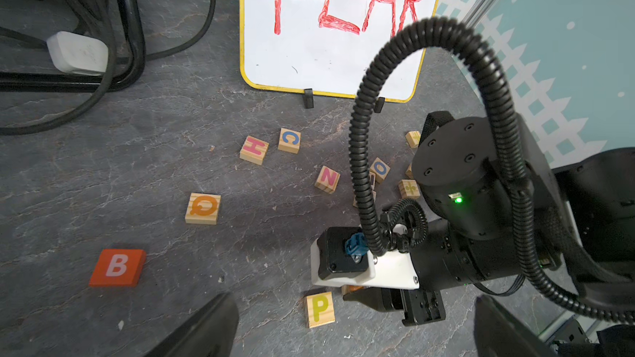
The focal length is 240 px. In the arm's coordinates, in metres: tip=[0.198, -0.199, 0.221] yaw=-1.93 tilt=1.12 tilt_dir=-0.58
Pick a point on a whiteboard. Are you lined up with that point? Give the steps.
Whiteboard: at (309, 45)
Spot straight below the gripper: (267, 335)
Gap right in the picture ≈ -0.019 m (as if seen from straight overhead; perspective puts the point's pixel right of the landing spot)
Gap up in the picture ≈ 0.359 m
Picture right, in the arm's axes = (cos(yaw), sin(yaw)) = (cos(-1.93), sin(-1.93)) = (-0.352, -0.936)
Picture up, in the arm's axes = (-sin(yaw), cos(yaw)) = (0.936, -0.352)
Move = gap right × picture right + gap up × picture up = -0.019 × (-0.352, -0.936) + 0.359 × (0.936, -0.352) = (0.343, -0.109) m
New position = tip + move = (0.198, -0.199) + (0.343, -0.109) = (0.541, -0.308) m
Length of the move = √(0.343² + (-0.109)²) = 0.360 m
Lined up (within 0.02 m)? 0.360 ≥ 0.02, so no
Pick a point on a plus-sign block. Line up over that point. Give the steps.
Plus-sign block: at (409, 188)
Spot straight below the gripper: (267, 335)
Gap right in the picture ≈ 0.194 m
Gap up in the picture ≈ 0.203 m
Picture right, in the arm's axes = (cos(yaw), sin(yaw)) = (cos(-1.93), sin(-1.93)) = (-0.352, -0.936)
Picture up, in the arm's axes = (-sin(yaw), cos(yaw)) = (0.936, -0.352)
Move = gap right × picture right + gap up × picture up = 0.194 × (-0.352, -0.936) + 0.203 × (0.936, -0.352) = (0.122, -0.253) m
New position = tip + move = (0.198, -0.199) + (0.122, -0.253) = (0.320, -0.452) m
Length of the move = √(0.122² + (-0.253)²) = 0.281 m
Lined up already (within 0.02 m)? 0.281 ≥ 0.02, so no
